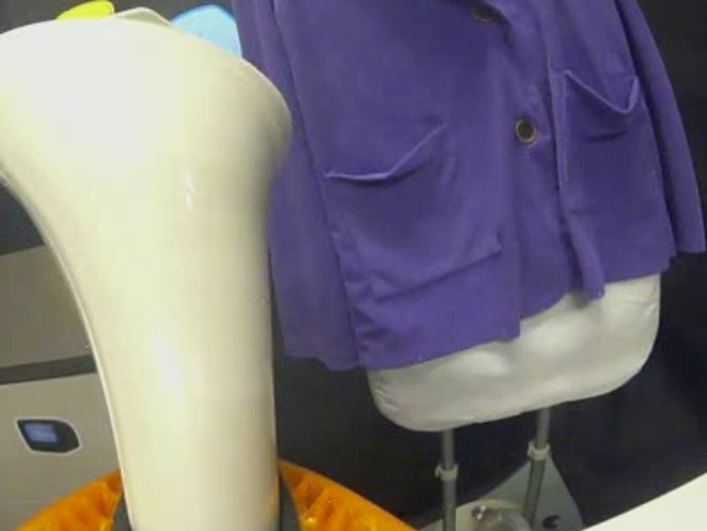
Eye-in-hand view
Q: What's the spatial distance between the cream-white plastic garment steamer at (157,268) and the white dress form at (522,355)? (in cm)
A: 51.7
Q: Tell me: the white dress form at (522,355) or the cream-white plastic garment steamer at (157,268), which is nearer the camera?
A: cream-white plastic garment steamer
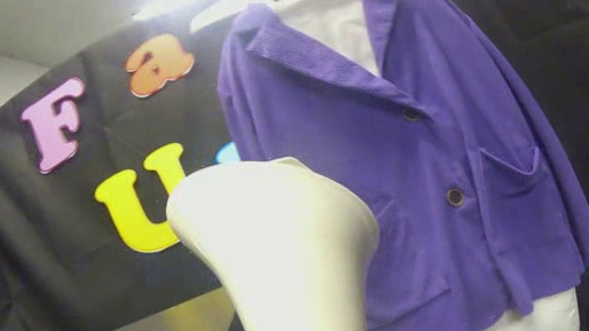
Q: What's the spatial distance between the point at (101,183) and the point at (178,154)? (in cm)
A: 26.1
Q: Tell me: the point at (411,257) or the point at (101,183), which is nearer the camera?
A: point at (411,257)
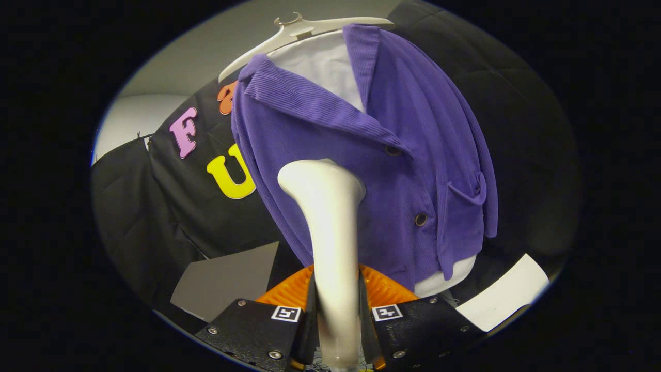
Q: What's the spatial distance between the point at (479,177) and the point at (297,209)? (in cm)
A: 29.9
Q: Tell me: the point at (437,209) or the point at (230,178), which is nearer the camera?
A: point at (437,209)
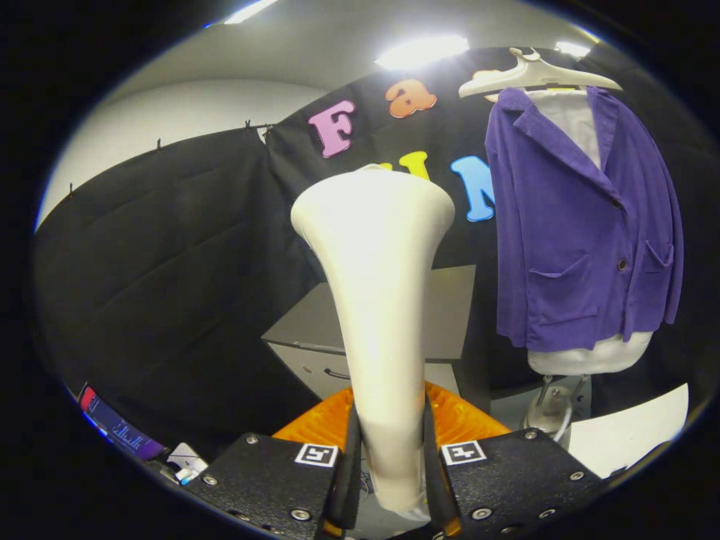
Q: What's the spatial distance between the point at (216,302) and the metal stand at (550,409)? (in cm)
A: 159.3
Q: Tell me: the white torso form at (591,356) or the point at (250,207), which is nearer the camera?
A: white torso form at (591,356)
